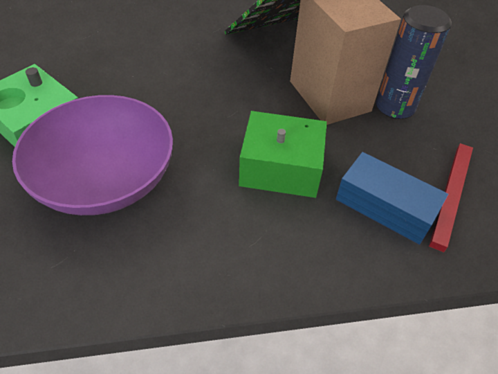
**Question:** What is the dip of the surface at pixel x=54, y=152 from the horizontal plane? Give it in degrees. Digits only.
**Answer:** 42

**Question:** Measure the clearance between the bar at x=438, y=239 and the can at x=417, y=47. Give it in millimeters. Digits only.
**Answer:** 71

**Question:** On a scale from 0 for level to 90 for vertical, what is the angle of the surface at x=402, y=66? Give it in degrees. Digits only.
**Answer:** 90

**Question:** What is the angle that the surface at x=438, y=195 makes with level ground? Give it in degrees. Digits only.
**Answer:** 0

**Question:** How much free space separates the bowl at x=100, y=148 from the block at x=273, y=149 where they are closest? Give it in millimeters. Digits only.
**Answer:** 72

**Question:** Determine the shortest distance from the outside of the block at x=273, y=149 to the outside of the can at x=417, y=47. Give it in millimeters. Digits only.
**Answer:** 111

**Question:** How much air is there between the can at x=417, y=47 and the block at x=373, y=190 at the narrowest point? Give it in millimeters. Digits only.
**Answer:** 111

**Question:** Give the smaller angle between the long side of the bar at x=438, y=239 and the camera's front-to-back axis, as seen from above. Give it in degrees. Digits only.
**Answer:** 24

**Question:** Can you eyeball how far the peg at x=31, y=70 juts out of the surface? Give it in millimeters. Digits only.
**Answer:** 18

